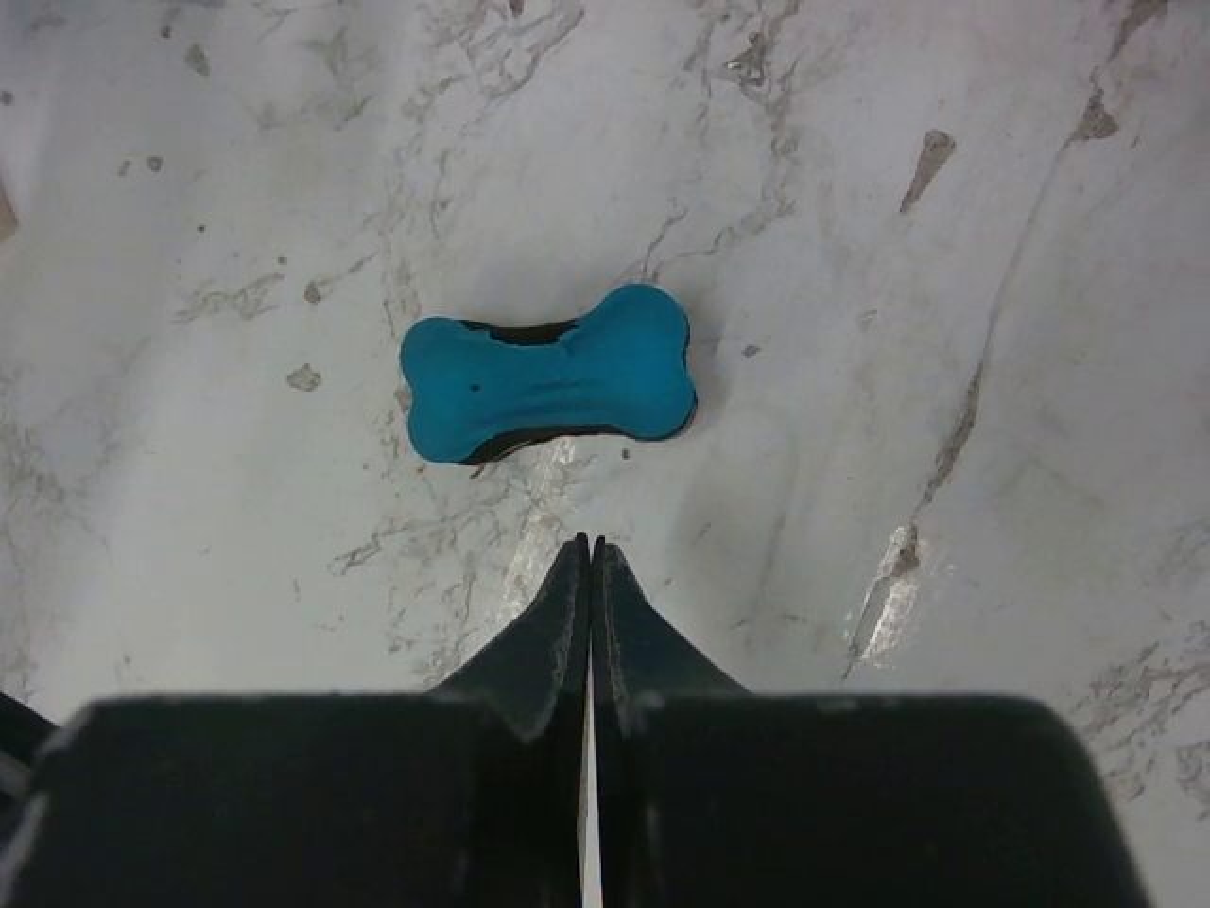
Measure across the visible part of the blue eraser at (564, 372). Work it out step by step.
True span ≈ 6.8 cm
Opposite edges: (413, 393), (685, 356)
Apparent span = √((685 − 413)² + (393 − 356)²) = 275 px
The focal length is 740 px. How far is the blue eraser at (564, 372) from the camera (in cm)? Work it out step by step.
Depth = focal length × true span ÷ apparent span = 740 × 6.8 ÷ 275 = 18.3 cm
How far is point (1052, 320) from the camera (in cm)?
17.1
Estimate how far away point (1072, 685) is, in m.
0.171
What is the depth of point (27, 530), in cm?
24.4
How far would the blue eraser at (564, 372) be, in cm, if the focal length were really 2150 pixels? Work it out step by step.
Depth = focal length × true span ÷ apparent span = 2150 × 6.8 ÷ 275 = 53.2 cm
